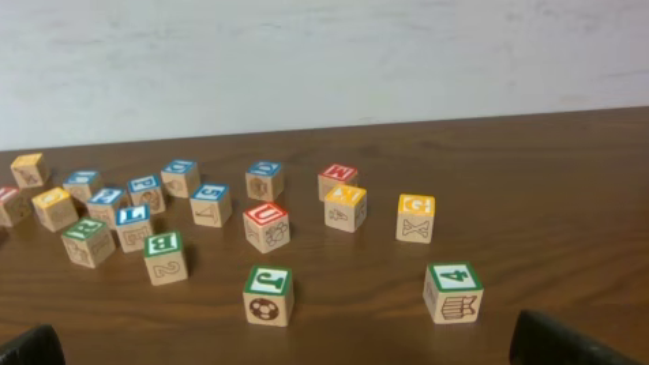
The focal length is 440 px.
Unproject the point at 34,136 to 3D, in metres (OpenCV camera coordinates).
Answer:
(-0.415, -0.066, 0.593)

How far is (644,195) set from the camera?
0.46 m

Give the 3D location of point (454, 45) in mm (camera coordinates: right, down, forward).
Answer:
(165, -175, 594)

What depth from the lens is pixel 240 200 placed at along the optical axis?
1.529 feet

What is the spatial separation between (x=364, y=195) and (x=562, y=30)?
15.04 inches

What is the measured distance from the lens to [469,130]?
0.61m

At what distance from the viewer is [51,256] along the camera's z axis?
38.4 centimetres

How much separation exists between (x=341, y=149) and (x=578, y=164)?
0.27m

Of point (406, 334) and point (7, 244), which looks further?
point (7, 244)

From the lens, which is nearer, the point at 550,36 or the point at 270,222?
the point at 270,222

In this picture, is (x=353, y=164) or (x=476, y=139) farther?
(x=476, y=139)

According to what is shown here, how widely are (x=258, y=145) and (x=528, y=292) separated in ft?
1.20

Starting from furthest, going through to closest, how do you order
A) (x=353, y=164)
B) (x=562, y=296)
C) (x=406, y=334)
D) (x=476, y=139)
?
(x=476, y=139) → (x=353, y=164) → (x=562, y=296) → (x=406, y=334)

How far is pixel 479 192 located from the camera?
1.552ft

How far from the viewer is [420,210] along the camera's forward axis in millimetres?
388

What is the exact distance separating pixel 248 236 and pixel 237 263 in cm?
3.0

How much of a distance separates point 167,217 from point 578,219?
0.39 metres

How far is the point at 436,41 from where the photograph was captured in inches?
23.18

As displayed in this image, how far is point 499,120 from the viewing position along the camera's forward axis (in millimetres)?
639

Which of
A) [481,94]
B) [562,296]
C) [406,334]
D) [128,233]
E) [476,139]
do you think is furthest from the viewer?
[481,94]

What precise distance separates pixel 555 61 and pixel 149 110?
54.7 cm

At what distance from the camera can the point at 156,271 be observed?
0.35 metres

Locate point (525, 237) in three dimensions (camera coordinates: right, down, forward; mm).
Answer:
(174, 49, 405)
